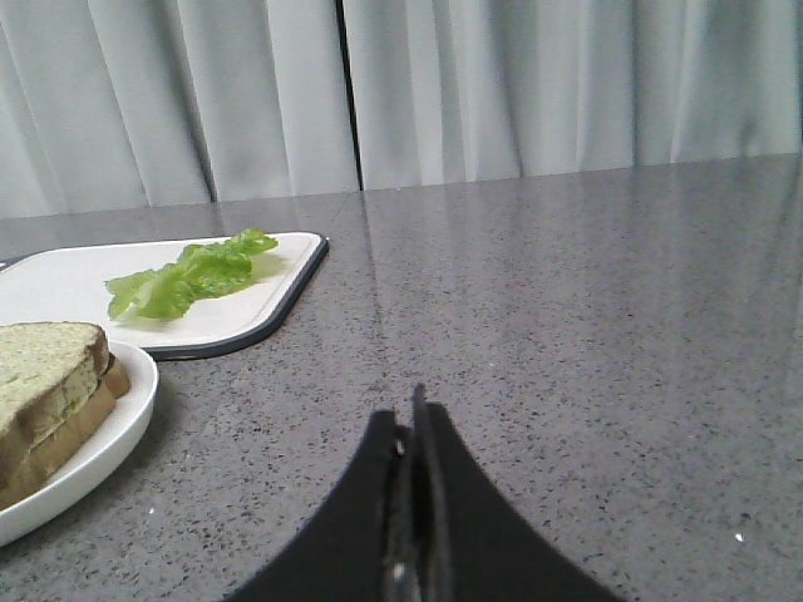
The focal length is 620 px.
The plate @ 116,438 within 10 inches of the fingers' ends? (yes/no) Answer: Yes
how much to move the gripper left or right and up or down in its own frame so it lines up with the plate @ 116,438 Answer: Left: 5.0 inches, down: 3.5 inches
